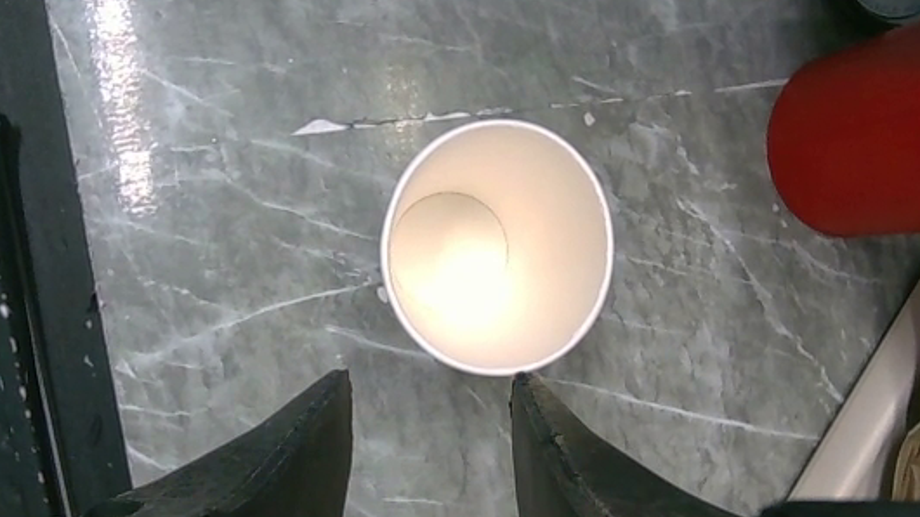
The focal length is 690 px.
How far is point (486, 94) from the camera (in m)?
0.351
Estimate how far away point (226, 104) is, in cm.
32.7
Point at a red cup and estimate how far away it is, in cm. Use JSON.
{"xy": [884, 125], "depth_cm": 30.7}
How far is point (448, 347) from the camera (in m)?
0.263
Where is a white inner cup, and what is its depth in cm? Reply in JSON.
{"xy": [499, 221], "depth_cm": 34.8}
